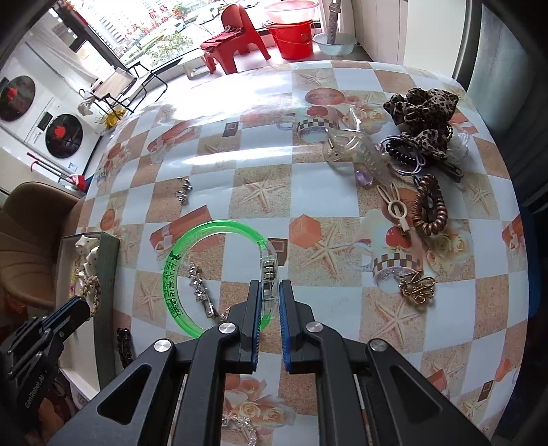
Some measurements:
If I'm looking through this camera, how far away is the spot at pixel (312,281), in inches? It's roughly 7.1 inches from the lens.
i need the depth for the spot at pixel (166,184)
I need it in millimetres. 264 millimetres, roughly.
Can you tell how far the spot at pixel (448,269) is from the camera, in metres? The spot at pixel (448,269) sits about 0.145 metres away.
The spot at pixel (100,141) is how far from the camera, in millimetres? 1670 millimetres or so.
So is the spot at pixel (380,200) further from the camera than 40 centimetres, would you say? nope
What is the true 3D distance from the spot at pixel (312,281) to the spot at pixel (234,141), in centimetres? Roughly 19.5 centimetres.
